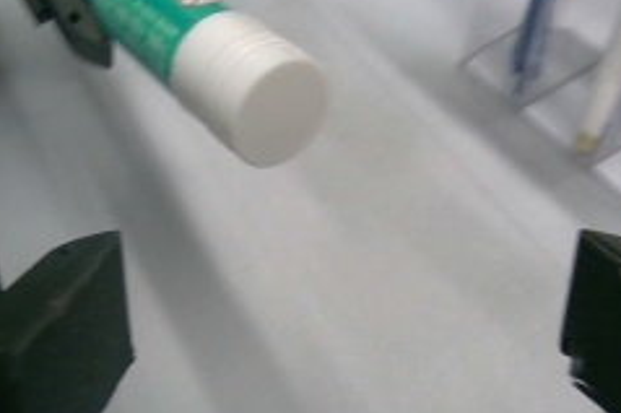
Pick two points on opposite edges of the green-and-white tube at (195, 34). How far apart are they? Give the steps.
Real span ≈ 2.2 cm
Opposite edges: (159, 77), (222, 4)
Span in the image = sqrt((222 - 159)^2 + (77 - 4)^2) = 96 px
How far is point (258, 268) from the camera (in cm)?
23.4
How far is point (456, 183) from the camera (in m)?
0.24
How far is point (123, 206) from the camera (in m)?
0.26
